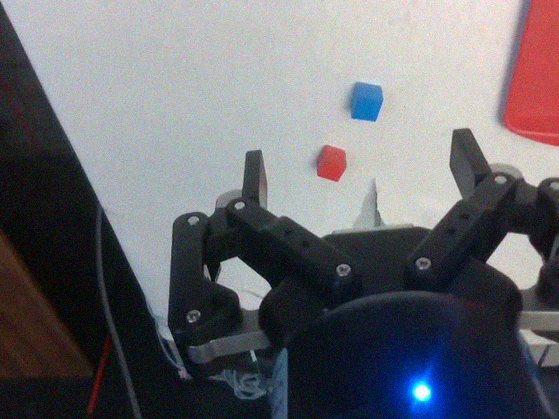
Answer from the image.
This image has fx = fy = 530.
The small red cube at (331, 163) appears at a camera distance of sixty-four centimetres.
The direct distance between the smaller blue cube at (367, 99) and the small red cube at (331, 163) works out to nine centimetres.
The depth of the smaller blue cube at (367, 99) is fifty-eight centimetres.
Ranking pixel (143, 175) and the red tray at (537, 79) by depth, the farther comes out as pixel (143, 175).
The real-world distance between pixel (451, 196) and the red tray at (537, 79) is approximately nineteen centimetres.
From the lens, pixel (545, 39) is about fifty-four centimetres away.
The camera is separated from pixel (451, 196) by seventy-one centimetres.
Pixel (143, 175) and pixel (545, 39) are forty-nine centimetres apart.
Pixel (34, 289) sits one hundred centimetres from the camera.
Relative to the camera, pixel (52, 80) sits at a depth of sixty-one centimetres.
